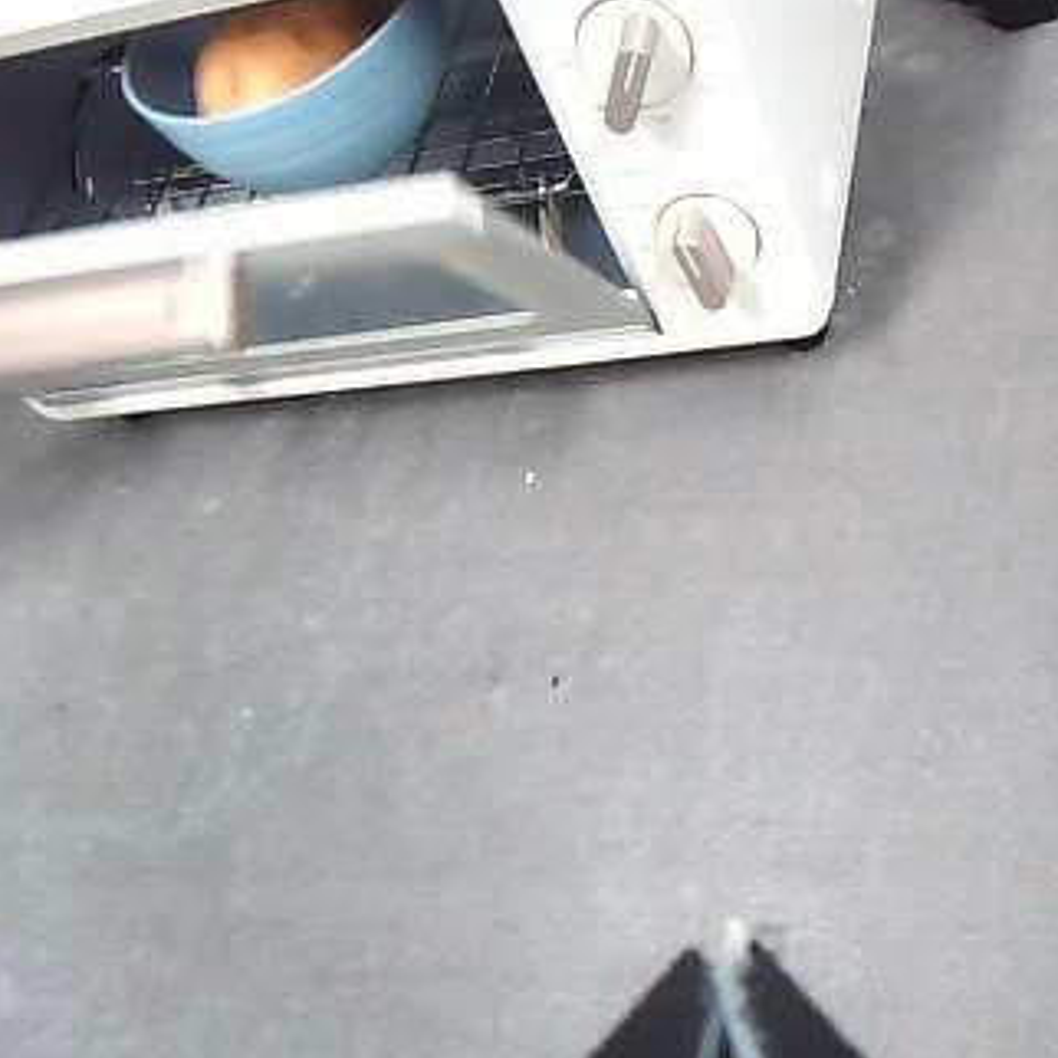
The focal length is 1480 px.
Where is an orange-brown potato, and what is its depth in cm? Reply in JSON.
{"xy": [280, 54], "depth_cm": 50.0}
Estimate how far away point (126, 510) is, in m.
0.650
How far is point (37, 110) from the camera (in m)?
0.603
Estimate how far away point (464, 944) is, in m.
0.488
